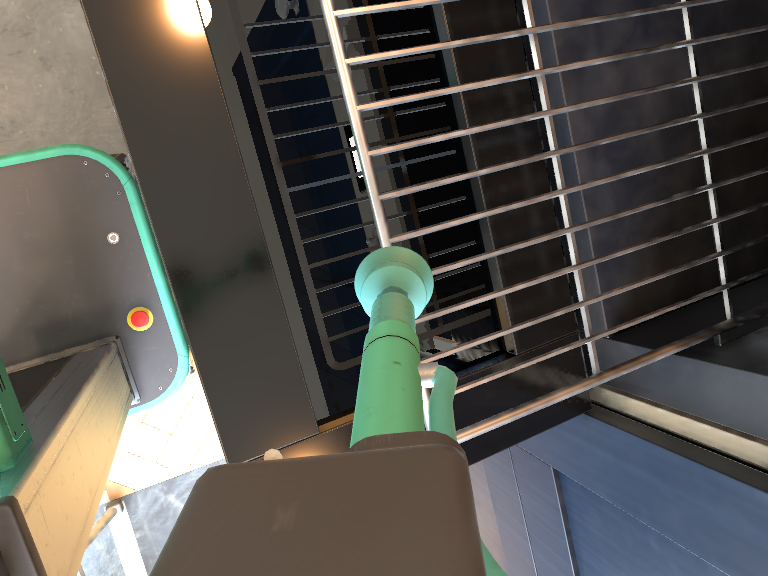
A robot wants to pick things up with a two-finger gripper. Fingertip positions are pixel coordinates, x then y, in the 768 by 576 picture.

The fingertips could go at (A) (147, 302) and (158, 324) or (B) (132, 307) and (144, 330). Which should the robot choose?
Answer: B

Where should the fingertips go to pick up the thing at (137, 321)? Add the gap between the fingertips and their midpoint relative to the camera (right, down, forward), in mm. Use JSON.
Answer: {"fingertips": [[126, 312], [154, 324]], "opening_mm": 57, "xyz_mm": [-482, 61, 1101]}

